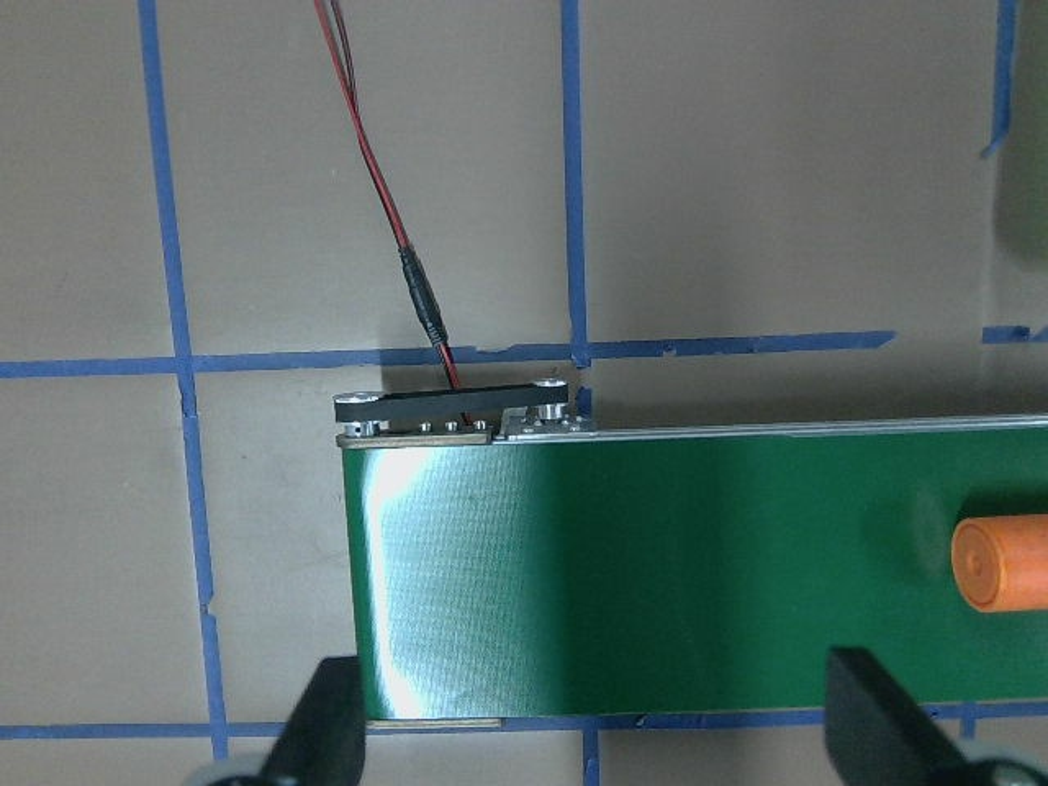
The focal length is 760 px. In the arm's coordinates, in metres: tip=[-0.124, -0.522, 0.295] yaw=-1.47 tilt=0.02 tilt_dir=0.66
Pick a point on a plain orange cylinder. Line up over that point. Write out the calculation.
Plain orange cylinder: at (999, 552)
Where the gripper would land: (560, 463)
Error right in the image ≈ 0.210 m
Error up in the image ≈ -0.041 m
Image right, in the arm's axes = (cos(yaw), sin(yaw)) = (cos(-1.47), sin(-1.47)) = (0.101, -0.995)
Image up, in the arm's axes = (-sin(yaw), cos(yaw)) = (0.995, 0.101)
Move = error right × image right + error up × image up = 0.210 × (0.101, -0.995) + (-0.041) × (0.995, 0.101) = (-0.020, -0.213) m
Goal = tip + move = (-0.124, -0.522) + (-0.020, -0.213) = (-0.144, -0.735) m
Distance to move = √((-0.020)² + (-0.213)²) = 0.214 m
Lined up to begin with (within 0.02 m)? 0.214 ≥ 0.02, so no
